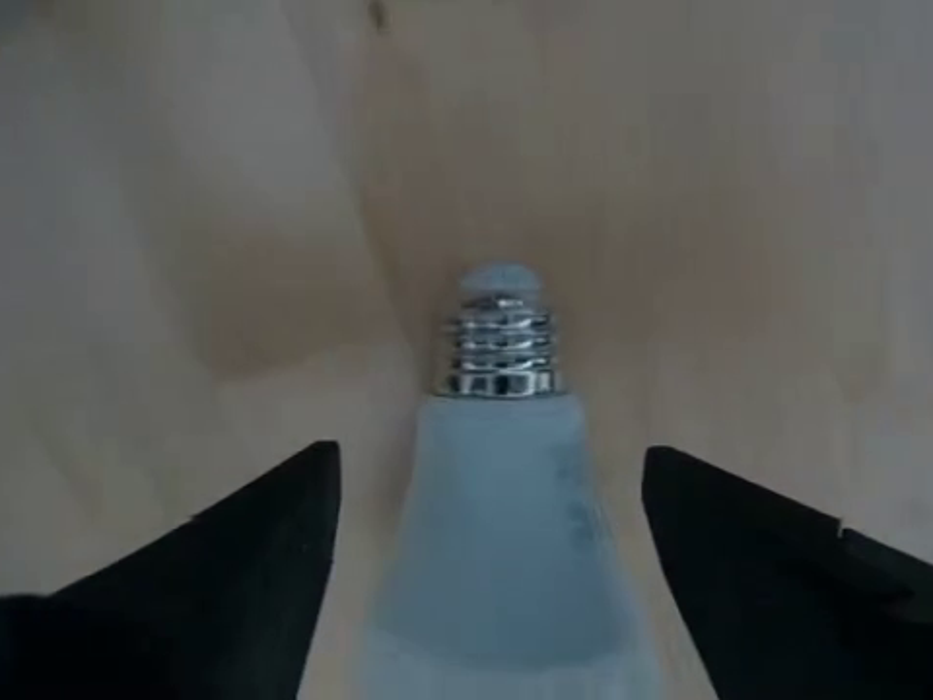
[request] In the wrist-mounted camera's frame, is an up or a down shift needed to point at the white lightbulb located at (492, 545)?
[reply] Down.
